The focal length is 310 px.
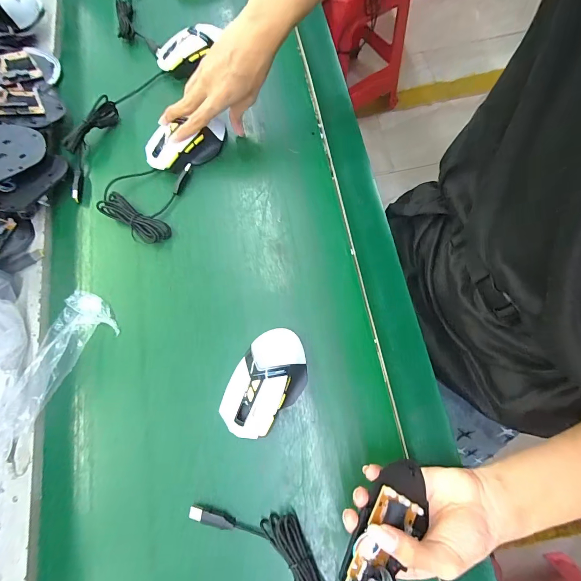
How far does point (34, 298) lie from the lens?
1.330 feet

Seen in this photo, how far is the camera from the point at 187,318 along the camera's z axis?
38.5 centimetres

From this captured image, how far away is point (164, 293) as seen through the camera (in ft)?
1.295

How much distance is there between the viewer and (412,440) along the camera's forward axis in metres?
0.325

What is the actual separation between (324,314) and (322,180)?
190mm

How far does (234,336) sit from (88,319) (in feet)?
0.606

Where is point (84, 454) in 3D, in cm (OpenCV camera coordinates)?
(-23.3, 18.6, 35.5)

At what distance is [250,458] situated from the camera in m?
0.343

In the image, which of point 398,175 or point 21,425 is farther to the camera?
point 398,175

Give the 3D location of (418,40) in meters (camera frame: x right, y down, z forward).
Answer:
(0.611, -1.191, 1.491)

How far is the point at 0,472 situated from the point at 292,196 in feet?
1.542

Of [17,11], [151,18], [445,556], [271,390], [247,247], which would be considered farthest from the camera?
[151,18]

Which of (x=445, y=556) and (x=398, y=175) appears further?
(x=398, y=175)

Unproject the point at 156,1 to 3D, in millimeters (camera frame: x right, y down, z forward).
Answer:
(-235, -505, 549)

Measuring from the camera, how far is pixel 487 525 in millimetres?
264

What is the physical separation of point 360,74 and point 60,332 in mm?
1522

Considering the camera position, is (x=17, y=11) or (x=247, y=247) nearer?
(x=247, y=247)

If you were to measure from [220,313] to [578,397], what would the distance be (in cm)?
41.1

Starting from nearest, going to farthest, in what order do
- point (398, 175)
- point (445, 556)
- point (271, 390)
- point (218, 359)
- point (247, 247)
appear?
point (445, 556), point (271, 390), point (218, 359), point (247, 247), point (398, 175)

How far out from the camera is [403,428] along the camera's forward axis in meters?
0.333

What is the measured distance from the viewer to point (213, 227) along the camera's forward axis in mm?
422

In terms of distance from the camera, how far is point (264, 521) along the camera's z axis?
0.321 meters

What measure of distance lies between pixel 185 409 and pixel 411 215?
0.378m
